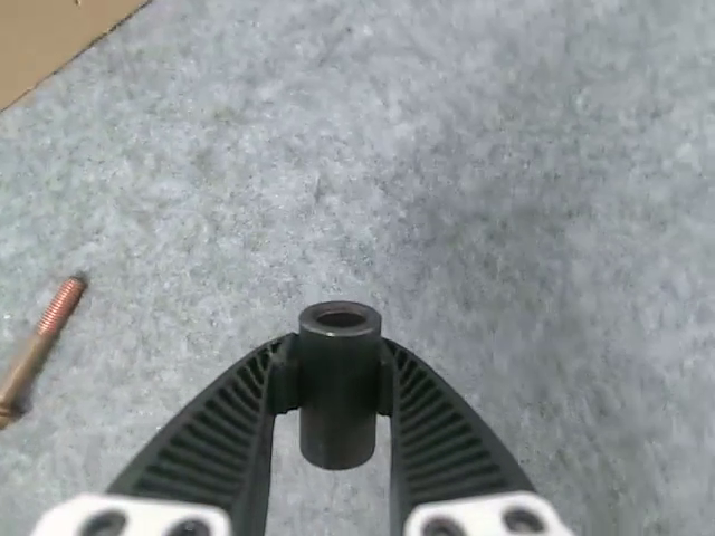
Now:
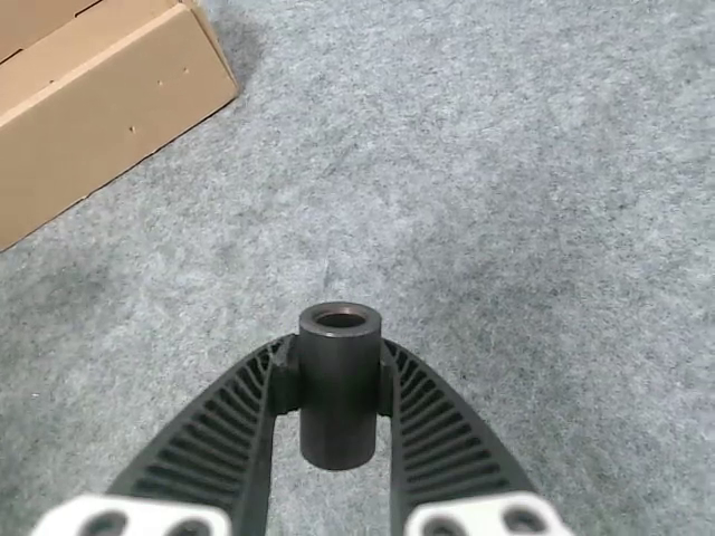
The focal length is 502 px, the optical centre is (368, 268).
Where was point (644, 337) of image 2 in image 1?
[661, 266]
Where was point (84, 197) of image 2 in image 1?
[31, 87]
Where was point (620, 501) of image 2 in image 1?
[620, 437]
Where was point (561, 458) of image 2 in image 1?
[563, 389]
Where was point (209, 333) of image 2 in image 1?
[190, 251]
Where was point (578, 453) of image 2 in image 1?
[581, 385]
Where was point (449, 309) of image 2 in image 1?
[453, 231]
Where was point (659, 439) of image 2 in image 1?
[665, 375]
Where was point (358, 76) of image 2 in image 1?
out of view
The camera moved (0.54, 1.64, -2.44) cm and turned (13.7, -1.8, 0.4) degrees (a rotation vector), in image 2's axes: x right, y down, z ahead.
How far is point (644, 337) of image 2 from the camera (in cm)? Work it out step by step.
In image 1: (661, 266)
Lens distortion: small
Corrected for the turn = (661, 266) rotated by (-13.7, 1.8, -0.4) degrees = (692, 387)
Disparity in y = 387 - 337 = 50 px
Pixels from centre = 387 - 268 = 119 px
Depth = (focal length * move down - pixels from centre * move ahead) / disparity = (502 * 1.64 - 119 * (-2.44)) / 50 = (823.28 - (-290.36)) / 50 = 1113.64 / 50 = 22.3 cm
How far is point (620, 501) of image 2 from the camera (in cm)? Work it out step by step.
In image 1: (620, 437)
Lens distortion: small
Corrected for the turn = (620, 437) rotated by (-13.7, 1.8, -0.4) degrees = (674, 588)
Disparity in y = 588 - 501 = 87 px
Pixels from centre = 588 - 268 = 320 px
Depth = (focal length * move down - pixels from centre * move ahead) / disparity = (502 * 1.64 - 320 * (-2.44)) / 87 = (823.28 - (-780.8)) / 87 = 1604.08 / 87 = 18.4 cm
